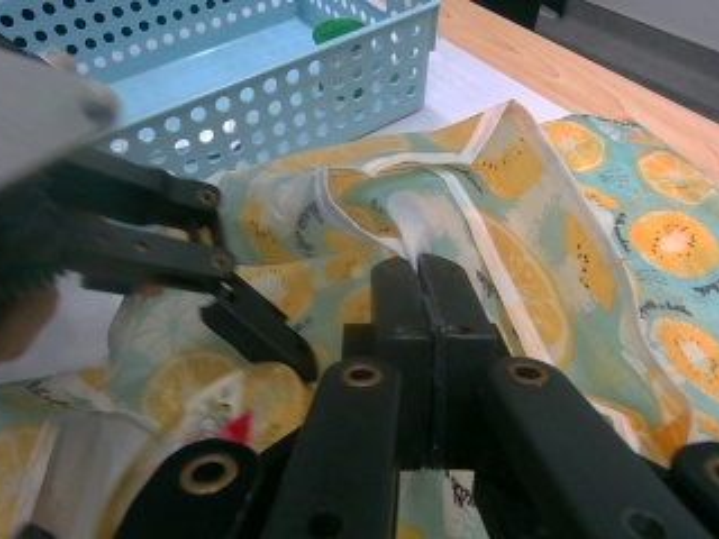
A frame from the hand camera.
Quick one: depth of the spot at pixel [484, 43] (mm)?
460mm

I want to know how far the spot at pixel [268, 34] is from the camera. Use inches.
17.9in

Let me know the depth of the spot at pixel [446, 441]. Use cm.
8.0cm

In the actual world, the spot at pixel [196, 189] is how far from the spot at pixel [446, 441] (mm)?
118mm

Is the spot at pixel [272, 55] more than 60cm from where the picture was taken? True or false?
false

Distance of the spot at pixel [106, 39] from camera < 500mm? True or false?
true

